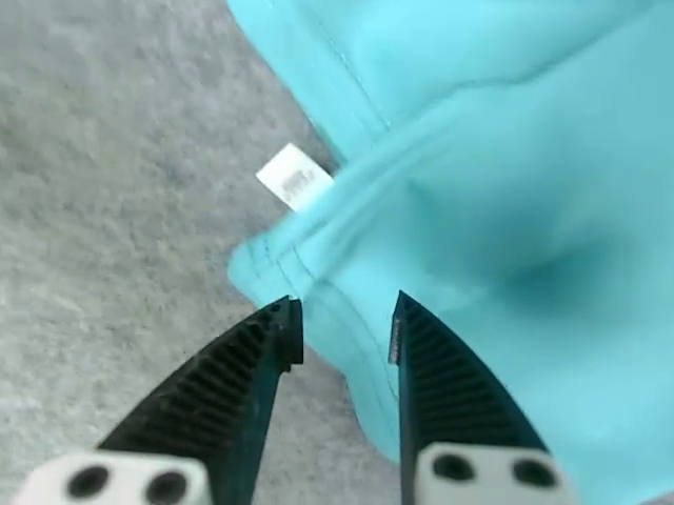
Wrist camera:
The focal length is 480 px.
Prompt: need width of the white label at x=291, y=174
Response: About 1.8 centimetres, judging by the image.

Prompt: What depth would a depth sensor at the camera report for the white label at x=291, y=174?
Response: Around 15.1 centimetres.

